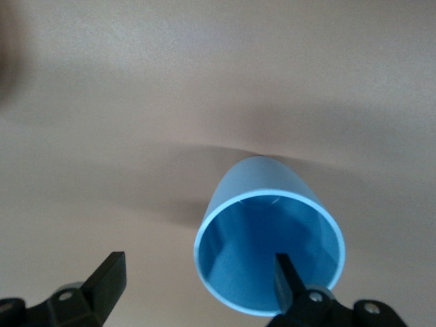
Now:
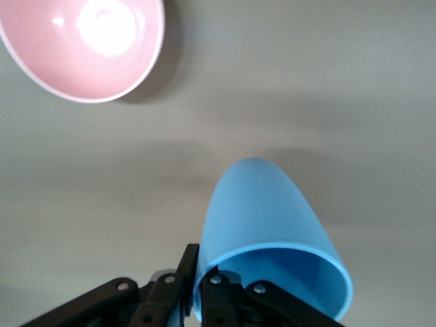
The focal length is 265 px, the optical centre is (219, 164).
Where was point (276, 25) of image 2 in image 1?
[111, 34]
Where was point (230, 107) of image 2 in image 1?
[66, 130]
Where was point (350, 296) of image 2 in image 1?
moved
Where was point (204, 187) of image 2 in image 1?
[48, 221]
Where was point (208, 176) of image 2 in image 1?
[51, 208]
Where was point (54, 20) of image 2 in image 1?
out of view
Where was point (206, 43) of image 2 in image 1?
[28, 51]
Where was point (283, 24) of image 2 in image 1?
[119, 33]
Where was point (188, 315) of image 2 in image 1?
on the gripper
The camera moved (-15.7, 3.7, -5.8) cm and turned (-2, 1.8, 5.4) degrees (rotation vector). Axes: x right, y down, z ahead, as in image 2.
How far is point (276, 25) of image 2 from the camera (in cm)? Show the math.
Same point in image 1: (111, 34)
Lens distortion: small
Without the rotation = (111, 34) rotated by (2, -1.8, -5.4) degrees = (87, 32)
Disparity in x = 87 - 276 = -189 px
Pixels from centre = 87 - 219 = -132 px
Depth = (focal length * move right - pixels from centre * move ahead) / disparity = (265 * (-15.7) - (-132) * (-5.8)) / (-189) = (-4160.5 - 765.6) / (-189) = -4926.1 / (-189) = 26.1 cm
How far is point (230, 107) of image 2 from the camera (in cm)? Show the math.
Same point in image 1: (66, 130)
Lens distortion: small
Without the rotation = (66, 130) rotated by (2, -1.8, -5.4) degrees = (51, 135)
Disparity in x = 51 - 230 = -179 px
Pixels from centre = 51 - 219 = -168 px
Depth = (focal length * move right - pixels from centre * move ahead) / disparity = (265 * (-15.7) - (-168) * (-5.8)) / (-179) = (-4160.5 - 974.4) / (-179) = -5134.9 / (-179) = 28.7 cm
